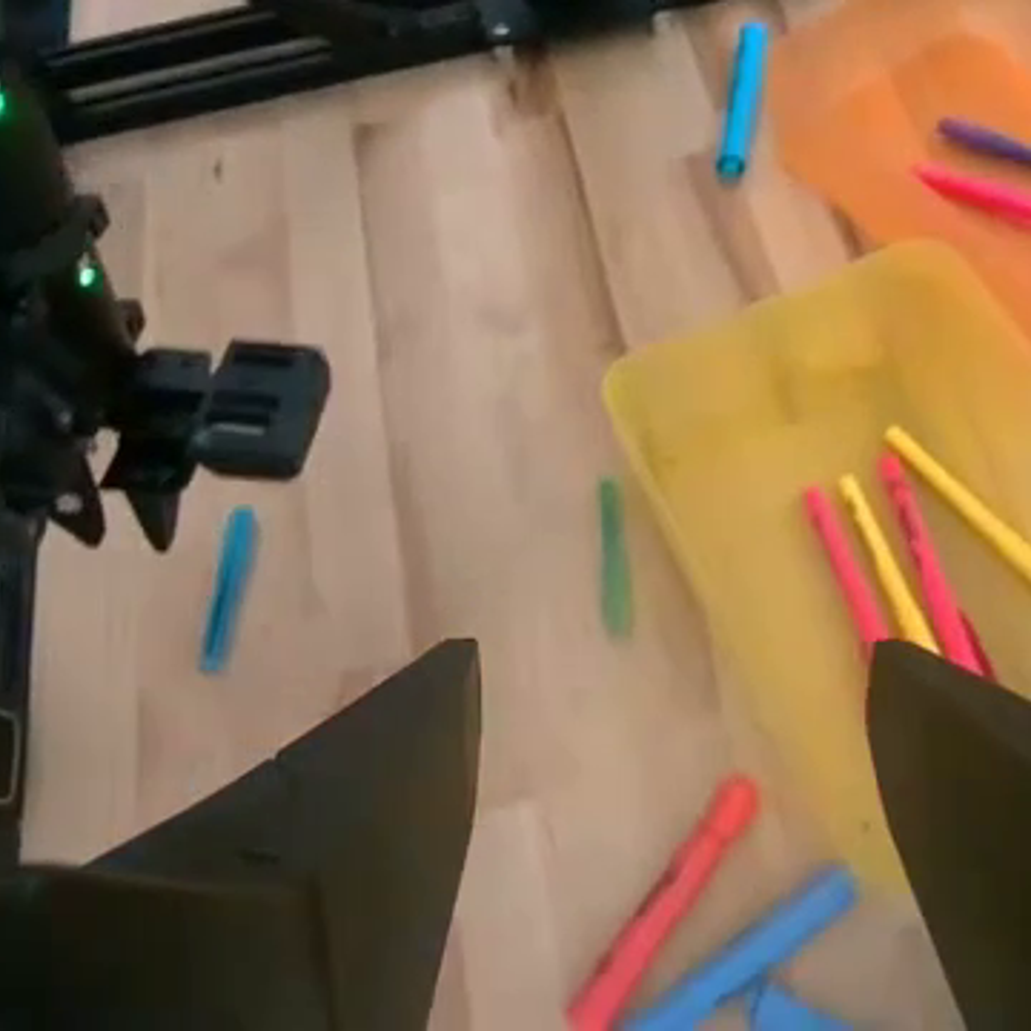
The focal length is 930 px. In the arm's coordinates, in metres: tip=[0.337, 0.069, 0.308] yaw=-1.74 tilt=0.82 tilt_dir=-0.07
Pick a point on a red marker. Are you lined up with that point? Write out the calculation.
Red marker: at (694, 874)
Going straight down, the gripper lands at: (700, 888)
Offset right in the picture ≈ -0.002 m
Offset up in the picture ≈ 0.005 m
Picture right, in the arm's axes = (cos(yaw), sin(yaw)) = (cos(-1.74), sin(-1.74)) = (-0.168, -0.986)
Picture up, in the arm's axes = (-sin(yaw), cos(yaw)) = (0.986, -0.168)
Move = offset right × picture right + offset up × picture up = -0.002 × (-0.168, -0.986) + 0.005 × (0.986, -0.168) = (0.005, 0.001) m
Target = tip + move = (0.337, 0.069) + (0.005, 0.001) = (0.342, 0.070) m
Length of the move = √(0.005² + 0.001²) = 0.005 m
Lined up (within 0.02 m)? 0.005 < 0.02, so yes
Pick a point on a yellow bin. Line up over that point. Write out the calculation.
Yellow bin: at (757, 405)
Going straight down, the gripper lands at: (700, 888)
Offset right in the picture ≈ 0.042 m
Offset up in the picture ≈ 0.242 m
Picture right, in the arm's axes = (cos(yaw), sin(yaw)) = (cos(-1.74), sin(-1.74)) = (-0.168, -0.986)
Picture up, in the arm's axes = (-sin(yaw), cos(yaw)) = (0.986, -0.168)
Move = offset right × picture right + offset up × picture up = 0.042 × (-0.168, -0.986) + 0.242 × (0.986, -0.168) = (0.232, -0.082) m
Target = tip + move = (0.337, 0.069) + (0.232, -0.082) = (0.569, -0.013) m
Length of the move = √(0.232² + (-0.082)²) = 0.246 m
Lined up to begin with (within 0.02 m)? 0.246 ≥ 0.02, so no
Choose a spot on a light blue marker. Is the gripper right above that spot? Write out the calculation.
Light blue marker: at (241, 525)
Going straight down, the gripper lands at: (700, 888)
Offset right in the picture ≈ -0.233 m
Offset up in the picture ≈ 0.180 m
Picture right, in the arm's axes = (cos(yaw), sin(yaw)) = (cos(-1.74), sin(-1.74)) = (-0.168, -0.986)
Picture up, in the arm's axes = (-sin(yaw), cos(yaw)) = (0.986, -0.168)
Move = offset right × picture right + offset up × picture up = -0.233 × (-0.168, -0.986) + 0.180 × (0.986, -0.168) = (0.217, 0.199) m
Target = tip + move = (0.337, 0.069) + (0.217, 0.199) = (0.554, 0.268) m
Length of the move = √(0.217² + 0.199²) = 0.294 m
Lined up (within 0.02 m)? 0.294 ≥ 0.02, so no
